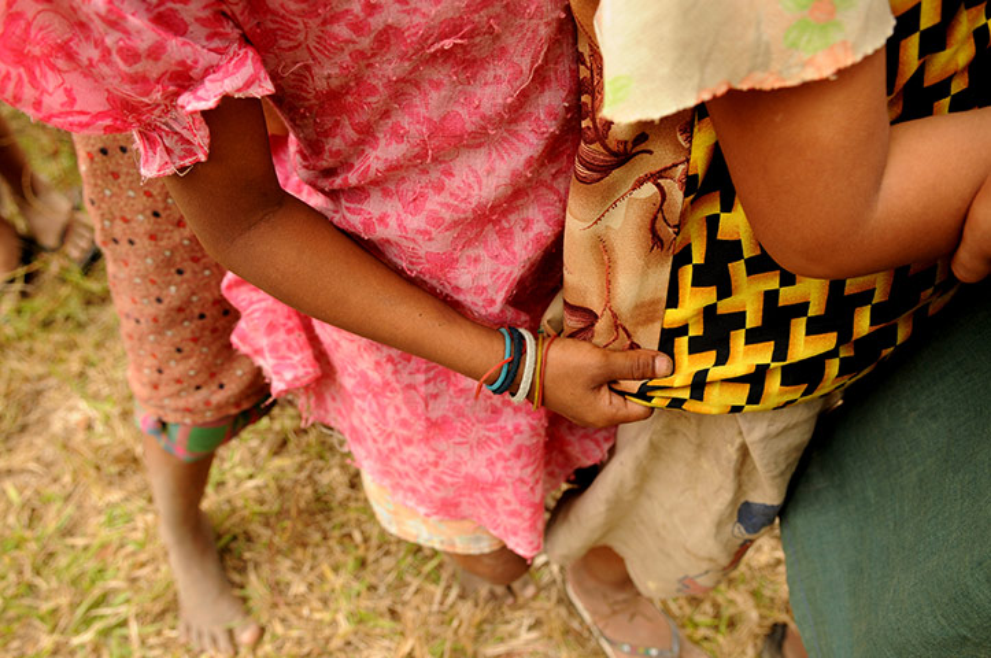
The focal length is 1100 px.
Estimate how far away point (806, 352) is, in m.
0.796
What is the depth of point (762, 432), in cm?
84.8
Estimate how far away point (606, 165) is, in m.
0.731
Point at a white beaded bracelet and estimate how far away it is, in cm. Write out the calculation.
Location: (527, 368)
Opposite edges: (520, 402), (531, 333)
Apparent span = √((531 − 520)² + (402 − 333)²) = 70 px
True span ≈ 5.3 cm
Distance = focal length × true span ÷ apparent span = 1100 × 5.3 ÷ 70 = 83.3 cm
